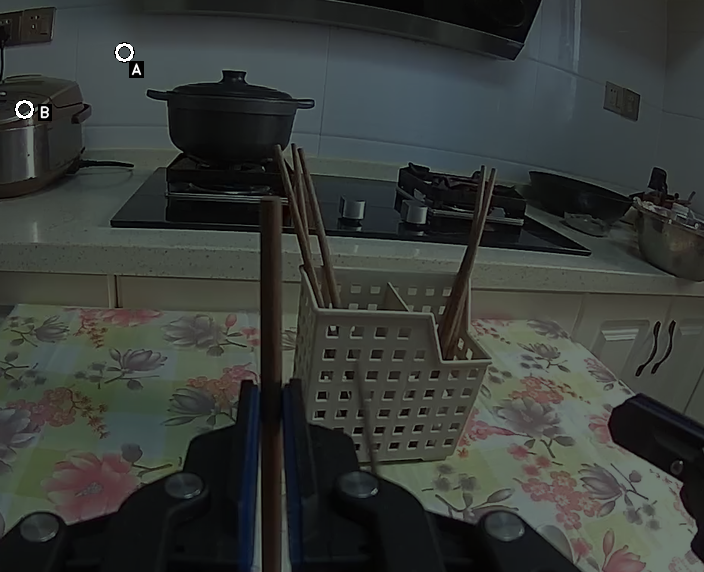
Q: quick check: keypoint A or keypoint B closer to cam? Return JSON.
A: {"answer": "keypoint B"}
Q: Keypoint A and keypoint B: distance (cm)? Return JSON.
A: {"answer_cm": 39.6}
